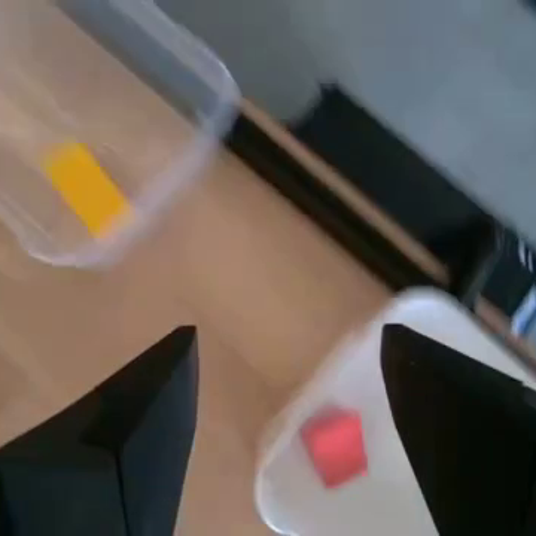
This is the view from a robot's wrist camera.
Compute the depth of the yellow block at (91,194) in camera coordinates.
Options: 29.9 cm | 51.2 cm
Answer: 29.9 cm
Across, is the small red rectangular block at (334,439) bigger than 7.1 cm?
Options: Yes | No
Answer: No
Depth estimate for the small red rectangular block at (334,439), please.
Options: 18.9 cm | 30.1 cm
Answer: 30.1 cm
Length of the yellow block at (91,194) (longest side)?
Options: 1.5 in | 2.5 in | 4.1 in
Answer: 2.5 in
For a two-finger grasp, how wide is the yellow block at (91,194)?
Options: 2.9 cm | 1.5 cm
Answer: 2.9 cm
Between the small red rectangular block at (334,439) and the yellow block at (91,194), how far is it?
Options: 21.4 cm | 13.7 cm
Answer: 21.4 cm
